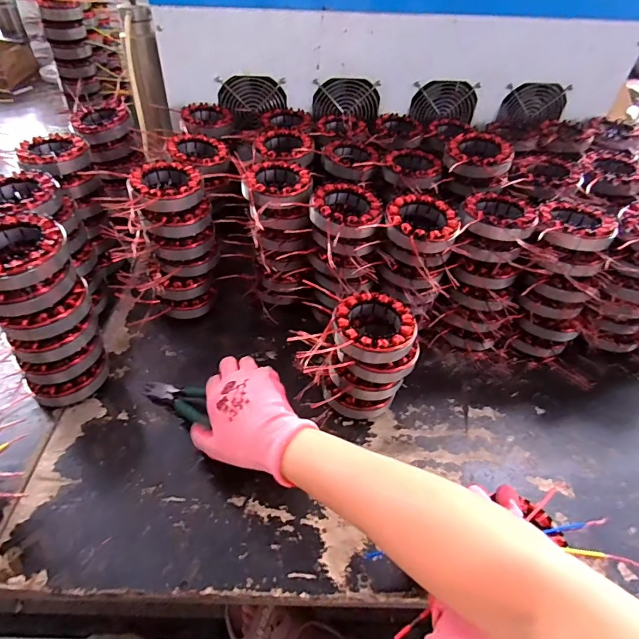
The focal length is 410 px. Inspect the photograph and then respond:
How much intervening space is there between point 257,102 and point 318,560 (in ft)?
2.16

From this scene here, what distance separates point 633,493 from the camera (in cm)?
45.6

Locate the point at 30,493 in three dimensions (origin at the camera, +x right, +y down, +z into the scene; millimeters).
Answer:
(-280, 168, 397)

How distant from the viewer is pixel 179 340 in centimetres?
55.1

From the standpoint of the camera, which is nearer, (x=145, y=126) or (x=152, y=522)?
(x=152, y=522)

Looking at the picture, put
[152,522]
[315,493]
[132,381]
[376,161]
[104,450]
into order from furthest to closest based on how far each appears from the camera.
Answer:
[376,161] → [132,381] → [104,450] → [152,522] → [315,493]

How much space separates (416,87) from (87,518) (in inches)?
29.41

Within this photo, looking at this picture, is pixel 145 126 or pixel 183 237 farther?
pixel 145 126

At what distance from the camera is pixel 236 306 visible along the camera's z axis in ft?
1.99

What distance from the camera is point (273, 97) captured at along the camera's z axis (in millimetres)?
666

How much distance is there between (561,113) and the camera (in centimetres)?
73.4

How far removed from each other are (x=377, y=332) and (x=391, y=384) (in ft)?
0.21

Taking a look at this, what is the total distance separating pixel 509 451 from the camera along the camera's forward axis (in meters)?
0.49

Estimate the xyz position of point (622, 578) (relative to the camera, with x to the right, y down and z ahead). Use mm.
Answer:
(273, 233, 399)

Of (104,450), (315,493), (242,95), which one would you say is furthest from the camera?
(242,95)

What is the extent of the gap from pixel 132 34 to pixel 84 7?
42.2 cm

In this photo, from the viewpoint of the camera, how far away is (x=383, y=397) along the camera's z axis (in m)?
0.48

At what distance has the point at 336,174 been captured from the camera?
0.59 meters

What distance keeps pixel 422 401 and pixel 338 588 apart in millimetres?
228

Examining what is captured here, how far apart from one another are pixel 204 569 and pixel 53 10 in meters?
1.07

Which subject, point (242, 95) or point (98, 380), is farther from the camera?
point (242, 95)

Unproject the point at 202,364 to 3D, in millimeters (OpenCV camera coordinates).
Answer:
(-151, 57, 531)

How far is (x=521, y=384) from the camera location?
545mm
